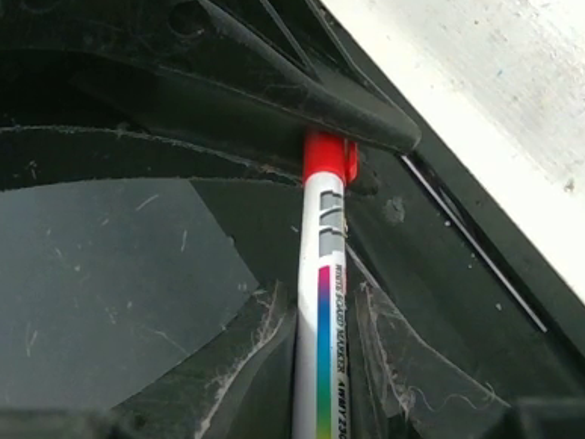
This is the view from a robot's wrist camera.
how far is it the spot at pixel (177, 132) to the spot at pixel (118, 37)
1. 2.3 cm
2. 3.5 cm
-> 2
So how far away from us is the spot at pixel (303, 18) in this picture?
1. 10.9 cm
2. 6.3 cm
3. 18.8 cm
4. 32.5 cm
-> 3
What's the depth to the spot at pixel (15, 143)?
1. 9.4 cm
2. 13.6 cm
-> 2
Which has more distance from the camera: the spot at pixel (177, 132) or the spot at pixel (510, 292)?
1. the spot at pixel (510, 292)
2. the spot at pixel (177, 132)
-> 1
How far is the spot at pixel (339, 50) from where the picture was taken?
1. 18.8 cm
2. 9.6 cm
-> 1
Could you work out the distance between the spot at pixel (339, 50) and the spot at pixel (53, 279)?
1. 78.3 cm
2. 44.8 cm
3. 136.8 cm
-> 2
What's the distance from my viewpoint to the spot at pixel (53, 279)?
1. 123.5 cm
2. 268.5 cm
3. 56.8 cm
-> 3
